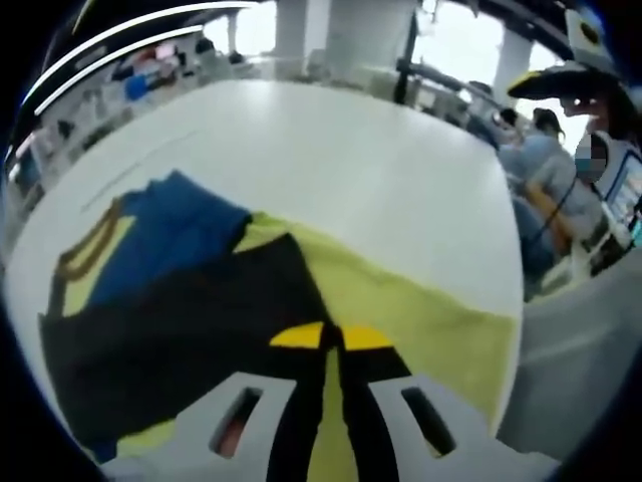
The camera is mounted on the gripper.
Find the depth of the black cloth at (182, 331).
12.0 cm
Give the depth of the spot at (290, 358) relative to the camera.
7.4 cm
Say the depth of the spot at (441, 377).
10.4 cm
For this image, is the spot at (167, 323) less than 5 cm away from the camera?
no
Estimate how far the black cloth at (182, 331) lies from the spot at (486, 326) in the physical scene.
23.5 cm
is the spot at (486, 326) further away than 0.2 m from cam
no
